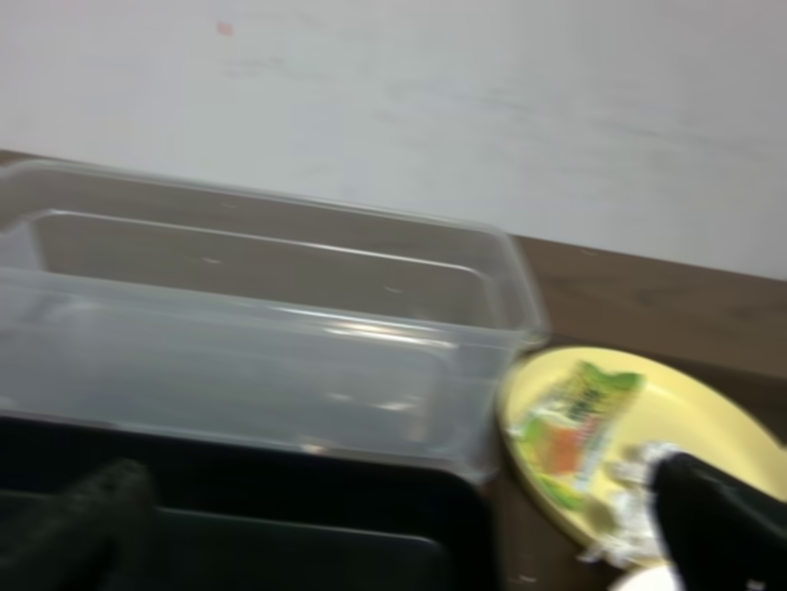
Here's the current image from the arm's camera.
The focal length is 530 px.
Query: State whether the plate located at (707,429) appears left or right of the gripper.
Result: right
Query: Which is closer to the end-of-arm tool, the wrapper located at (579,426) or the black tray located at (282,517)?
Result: the black tray
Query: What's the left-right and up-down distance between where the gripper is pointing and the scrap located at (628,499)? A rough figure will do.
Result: right: 126 mm, down: 156 mm
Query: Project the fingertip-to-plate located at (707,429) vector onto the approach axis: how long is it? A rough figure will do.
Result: 214 mm
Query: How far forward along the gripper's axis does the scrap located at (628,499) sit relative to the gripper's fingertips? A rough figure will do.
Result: 142 mm
